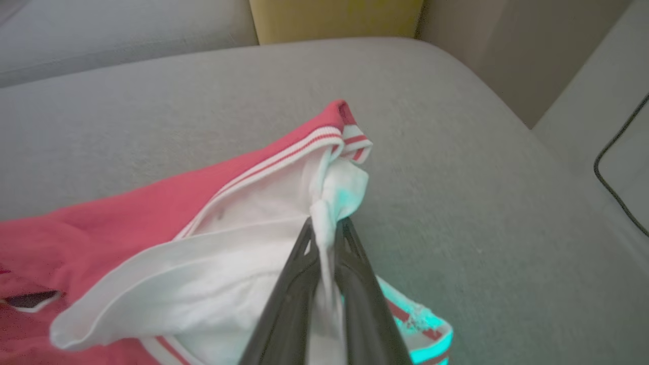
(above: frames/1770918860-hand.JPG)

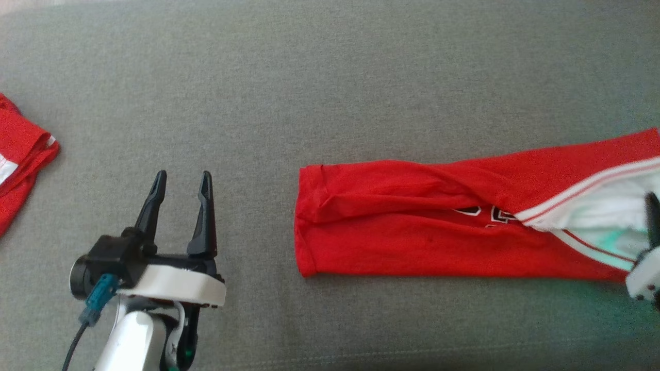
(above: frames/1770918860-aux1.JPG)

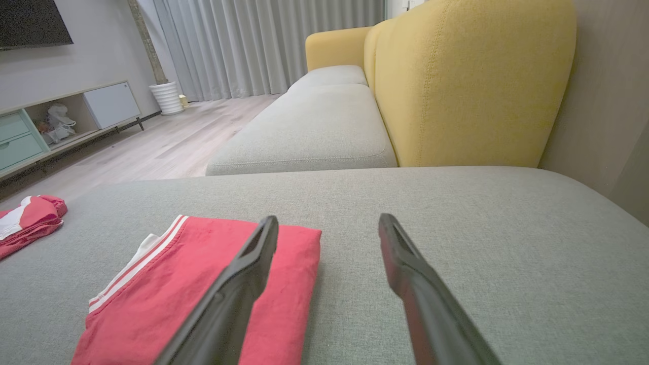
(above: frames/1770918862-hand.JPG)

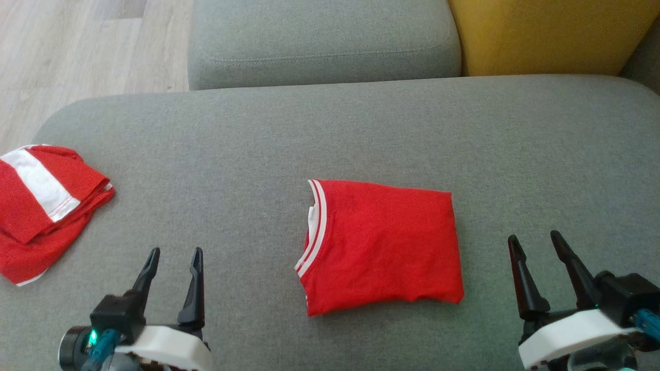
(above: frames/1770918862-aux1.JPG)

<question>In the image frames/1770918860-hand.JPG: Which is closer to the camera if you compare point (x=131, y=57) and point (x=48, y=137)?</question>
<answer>point (x=48, y=137)</answer>
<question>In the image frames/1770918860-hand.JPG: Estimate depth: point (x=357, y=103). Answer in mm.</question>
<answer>261</answer>
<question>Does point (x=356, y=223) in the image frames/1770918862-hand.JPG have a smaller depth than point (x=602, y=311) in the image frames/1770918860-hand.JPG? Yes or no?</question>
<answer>No</answer>
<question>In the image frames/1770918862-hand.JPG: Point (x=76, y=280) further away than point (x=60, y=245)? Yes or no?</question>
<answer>No</answer>
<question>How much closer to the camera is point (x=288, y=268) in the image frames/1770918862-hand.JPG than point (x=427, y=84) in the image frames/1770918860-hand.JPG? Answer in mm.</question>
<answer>51</answer>
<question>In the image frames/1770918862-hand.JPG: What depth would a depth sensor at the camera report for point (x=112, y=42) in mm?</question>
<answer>2627</answer>
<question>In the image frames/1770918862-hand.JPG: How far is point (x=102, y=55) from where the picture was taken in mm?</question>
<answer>2520</answer>
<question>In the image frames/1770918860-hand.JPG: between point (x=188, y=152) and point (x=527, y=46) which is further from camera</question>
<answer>point (x=527, y=46)</answer>
